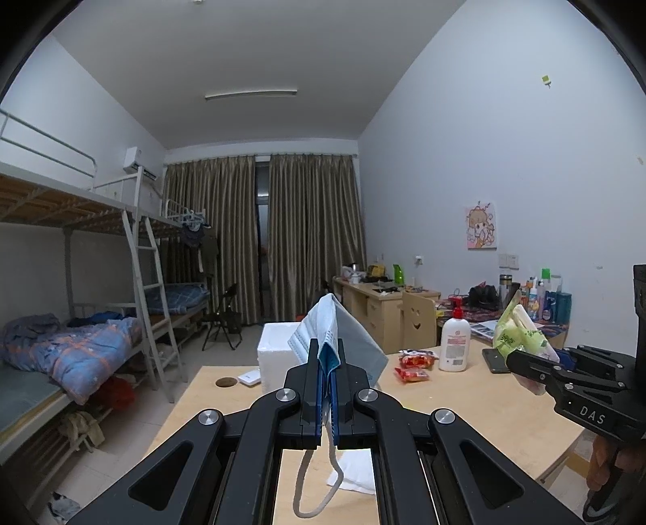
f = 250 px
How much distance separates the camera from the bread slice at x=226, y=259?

I don't see a bread slice.

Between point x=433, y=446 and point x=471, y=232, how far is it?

~1.83 m.

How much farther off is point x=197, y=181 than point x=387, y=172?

~0.58 m.

